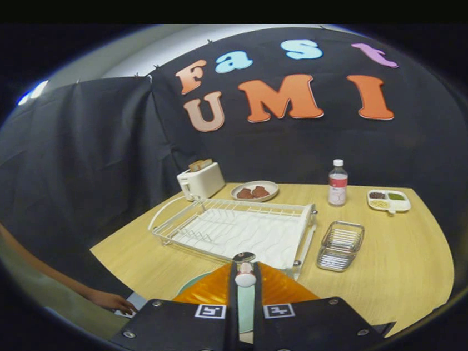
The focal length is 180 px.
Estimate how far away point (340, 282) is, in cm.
30.1
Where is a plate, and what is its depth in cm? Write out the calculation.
Position in the image: (270, 187)
Edge pixels: (231, 191), (278, 191)
Span in the image = 278 - 231 = 47 px
True span: about 21.9 cm
Depth = focal length * true span / span in the image = 180 * 21.9 / 47 = 83.9 cm
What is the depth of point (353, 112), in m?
0.589
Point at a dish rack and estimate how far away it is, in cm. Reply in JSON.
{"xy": [221, 228], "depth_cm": 57.8}
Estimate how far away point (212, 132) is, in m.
1.049
